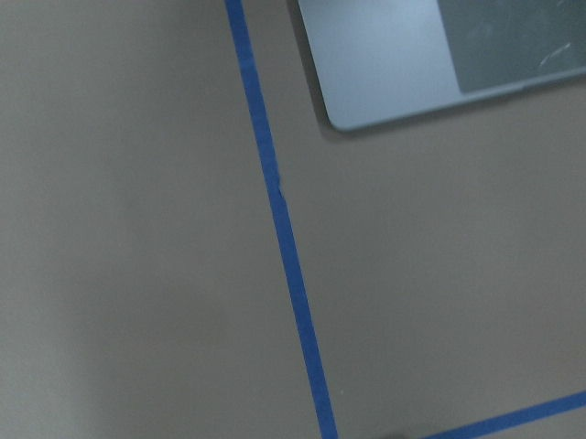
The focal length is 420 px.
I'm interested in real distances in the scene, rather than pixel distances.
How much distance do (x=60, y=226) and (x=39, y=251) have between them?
1.9 centimetres

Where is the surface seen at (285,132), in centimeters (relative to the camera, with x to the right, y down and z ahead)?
(-0.5, -5.3, 25.4)

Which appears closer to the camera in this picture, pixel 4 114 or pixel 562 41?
pixel 4 114

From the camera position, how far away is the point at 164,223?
0.814ft

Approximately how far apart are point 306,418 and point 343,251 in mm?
103

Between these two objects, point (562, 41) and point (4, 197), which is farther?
point (562, 41)

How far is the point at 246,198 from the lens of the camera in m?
0.252

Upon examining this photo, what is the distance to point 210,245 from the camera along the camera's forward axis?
0.822ft

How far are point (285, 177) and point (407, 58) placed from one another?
0.104 m

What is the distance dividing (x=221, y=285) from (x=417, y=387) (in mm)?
135

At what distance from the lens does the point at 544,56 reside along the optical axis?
0.266 meters

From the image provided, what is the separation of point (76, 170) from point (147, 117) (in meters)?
0.051

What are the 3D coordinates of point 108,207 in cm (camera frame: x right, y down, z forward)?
(-10.7, -0.8, 24.6)

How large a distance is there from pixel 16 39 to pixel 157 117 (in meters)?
0.091

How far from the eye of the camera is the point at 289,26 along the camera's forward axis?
254mm

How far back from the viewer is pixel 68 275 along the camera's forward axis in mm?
244

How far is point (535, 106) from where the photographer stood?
0.875ft

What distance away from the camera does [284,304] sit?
10.03 inches

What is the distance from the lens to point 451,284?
263 mm

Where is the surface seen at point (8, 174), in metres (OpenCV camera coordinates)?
(-0.162, -0.027, 0.241)
